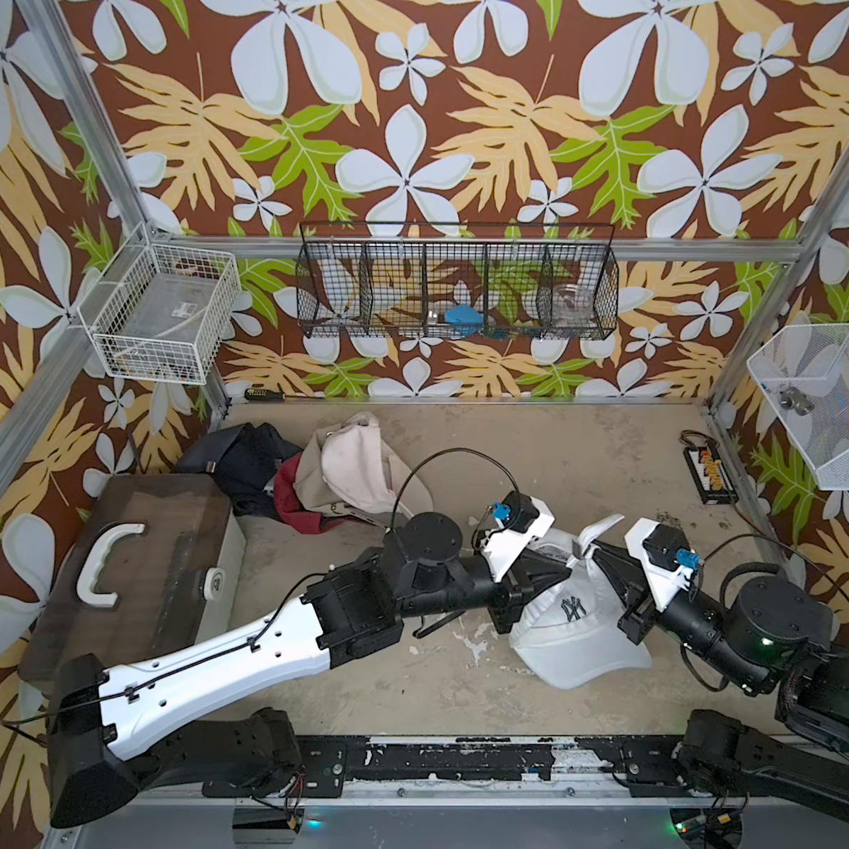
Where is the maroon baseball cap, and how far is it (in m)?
(292, 510), 0.937 m
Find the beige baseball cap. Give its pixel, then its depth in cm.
(312, 489), 93.2 cm
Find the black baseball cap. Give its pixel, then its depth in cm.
(241, 458), 101.2 cm
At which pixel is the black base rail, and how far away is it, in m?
(613, 765), 0.752 m
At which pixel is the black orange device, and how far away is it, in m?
(717, 486), 1.065 m
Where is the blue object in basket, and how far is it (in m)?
(461, 314), 0.981 m
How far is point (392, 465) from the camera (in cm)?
100.6
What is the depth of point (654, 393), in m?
1.271
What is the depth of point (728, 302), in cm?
106.2
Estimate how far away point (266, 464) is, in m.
1.017
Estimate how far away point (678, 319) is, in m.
1.094
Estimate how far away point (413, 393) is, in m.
1.267
